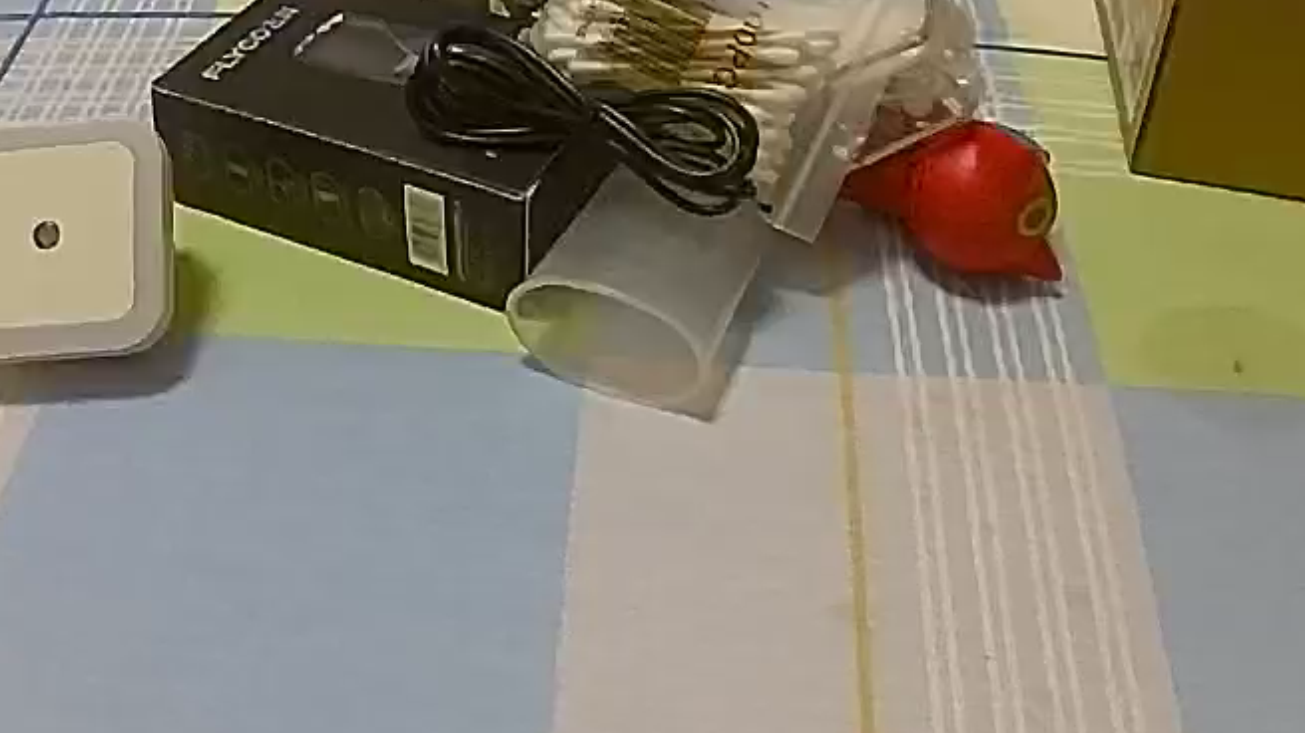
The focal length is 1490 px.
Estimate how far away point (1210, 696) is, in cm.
33.6
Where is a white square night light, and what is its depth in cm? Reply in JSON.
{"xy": [56, 247], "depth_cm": 37.1}
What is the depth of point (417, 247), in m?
0.407
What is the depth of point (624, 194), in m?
0.399
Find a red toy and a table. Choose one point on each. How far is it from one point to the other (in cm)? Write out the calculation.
Red toy: pixel (973, 198), depth ≈ 40.0 cm
Table: pixel (465, 626), depth ≈ 34.3 cm
Difference across the image ≈ 17.5 cm
Depth difference = 40.0 - 34.3 = 5.7 cm
Straight-line distance = √(difference across the image² + depth difference²) = √(17.5² + 5.7²) = 18.4 cm
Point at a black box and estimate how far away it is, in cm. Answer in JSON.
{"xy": [375, 138], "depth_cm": 39.3}
